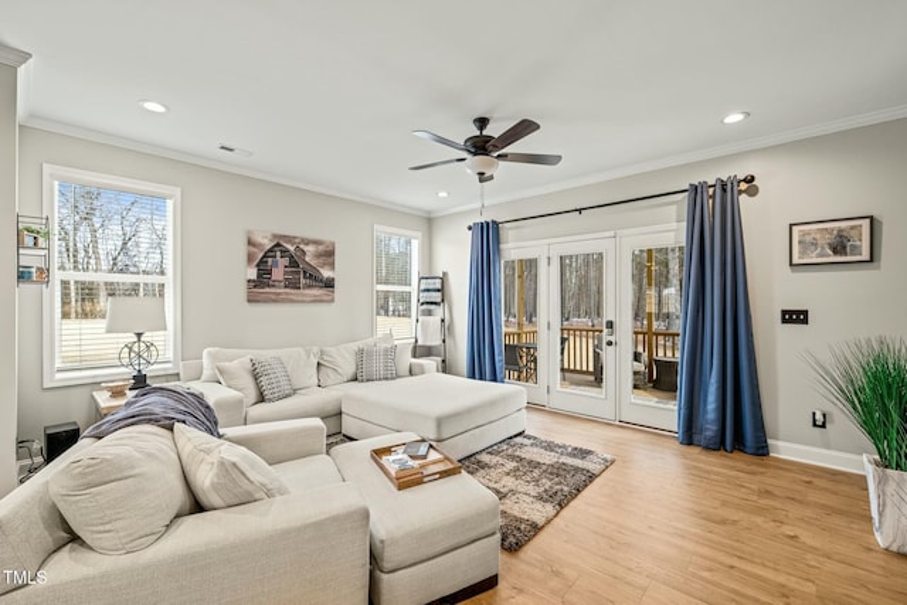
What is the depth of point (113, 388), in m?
3.148
